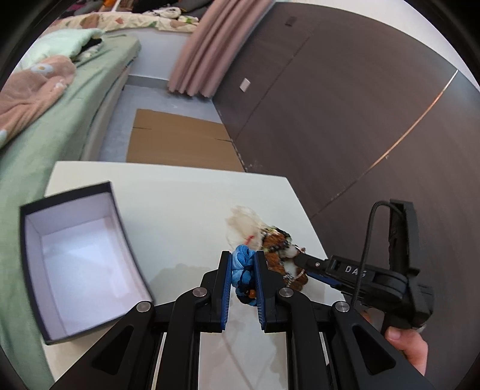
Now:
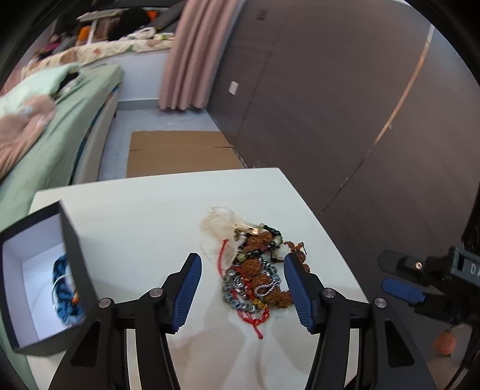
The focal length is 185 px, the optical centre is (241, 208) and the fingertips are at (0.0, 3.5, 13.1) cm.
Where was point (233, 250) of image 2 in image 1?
[257, 245]
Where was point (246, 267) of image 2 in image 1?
[269, 258]
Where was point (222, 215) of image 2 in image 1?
[248, 215]
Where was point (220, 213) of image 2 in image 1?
[245, 213]
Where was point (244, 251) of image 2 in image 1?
[266, 246]
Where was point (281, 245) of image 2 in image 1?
[290, 246]
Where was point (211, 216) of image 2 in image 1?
[237, 214]
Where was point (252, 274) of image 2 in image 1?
[273, 264]
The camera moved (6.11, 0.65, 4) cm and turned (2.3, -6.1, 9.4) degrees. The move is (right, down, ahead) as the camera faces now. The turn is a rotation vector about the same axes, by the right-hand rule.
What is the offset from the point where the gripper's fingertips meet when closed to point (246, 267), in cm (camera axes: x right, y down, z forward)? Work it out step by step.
Same point in image 1: (269, 258)
Lens distortion: small
Without the rotation = (269, 258) rotated by (-2.3, 6.1, -9.4) degrees = (299, 260)
Disparity in x = 299 - 246 = 53 px
Pixels from centre = 299 - 241 = 58 px
Depth = (focal length × move right - pixels from centre × move ahead) / disparity = (185 × 6.11 - 58 × 4) / 53 = (1130.35 - 232) / 53 = 898.35 / 53 = 16.9 cm
Right of the camera ≈ 0.5 cm
Down from the camera ≈ 5.6 cm
Offset = (right, down, depth) - fingertips = (0.5, 5.6, 16.9) - (0.0, 3.5, 13.1) = (0.5, 2.1, 3.8) cm
If I closed now, would that point be between the fingertips? no
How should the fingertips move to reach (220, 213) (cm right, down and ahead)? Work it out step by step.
Same point in image 1: (245, 213)
Lens distortion: small
Without the rotation = (245, 213) rotated by (-2.3, 6.1, -9.4) degrees = (266, 218)
Disparity in x = 266 - 220 = 46 px
Pixels from centre = 266 - 241 = 25 px
Depth = (focal length × move right - pixels from centre × move ahead) / disparity = (185 × 6.11 - 25 × 4) / 46 = (1130.35 - 100) / 46 = 1030.35 / 46 = 22.4 cm
Right of the camera = (x - centre x) × depth / focal length = (220 - 241) × 22.4 / 185 = -2.5 cm
Down from the camera = (y - centre y) × depth / focal length = (213 - 208) × 22.4 / 185 = 0.6 cm
Offset = (right, down, depth) - fingertips = (-2.5, 0.6, 22.4) - (0.0, 3.5, 13.1) = (-2.5, -2.9, 9.3) cm
If I closed now, would that point be between the fingertips? no
